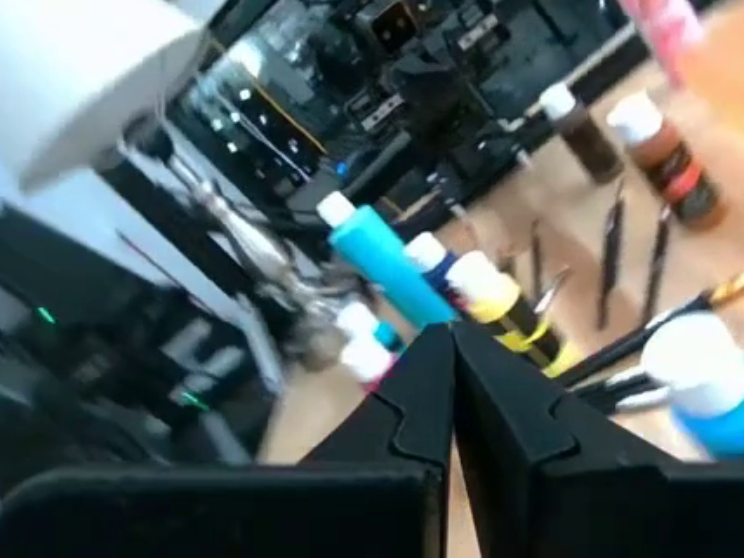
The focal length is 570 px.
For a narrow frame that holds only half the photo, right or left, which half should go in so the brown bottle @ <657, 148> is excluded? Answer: left
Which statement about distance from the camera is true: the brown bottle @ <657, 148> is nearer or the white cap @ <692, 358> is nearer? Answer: the white cap is nearer
